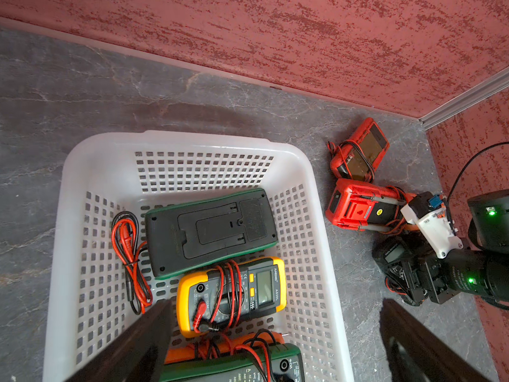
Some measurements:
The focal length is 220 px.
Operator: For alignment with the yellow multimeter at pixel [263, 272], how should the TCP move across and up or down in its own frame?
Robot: left: 0.016 metres, down: 0.138 metres
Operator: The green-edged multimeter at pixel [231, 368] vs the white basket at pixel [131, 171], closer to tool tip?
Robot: the green-edged multimeter
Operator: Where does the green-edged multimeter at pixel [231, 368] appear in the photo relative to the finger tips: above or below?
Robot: below
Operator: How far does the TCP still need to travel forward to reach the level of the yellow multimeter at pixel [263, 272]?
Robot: about 0.151 metres
